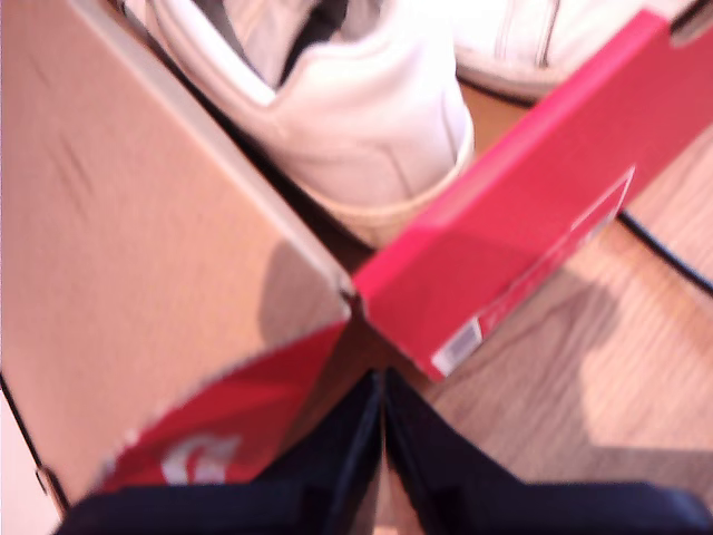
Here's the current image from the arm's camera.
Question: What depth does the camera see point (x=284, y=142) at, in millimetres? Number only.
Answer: 152

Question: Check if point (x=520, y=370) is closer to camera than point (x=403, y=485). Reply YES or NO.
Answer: NO

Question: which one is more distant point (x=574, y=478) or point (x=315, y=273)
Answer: point (x=574, y=478)

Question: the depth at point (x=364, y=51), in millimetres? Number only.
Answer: 132

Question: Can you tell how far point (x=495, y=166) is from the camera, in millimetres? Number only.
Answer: 104

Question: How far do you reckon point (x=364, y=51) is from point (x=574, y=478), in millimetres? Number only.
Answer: 160

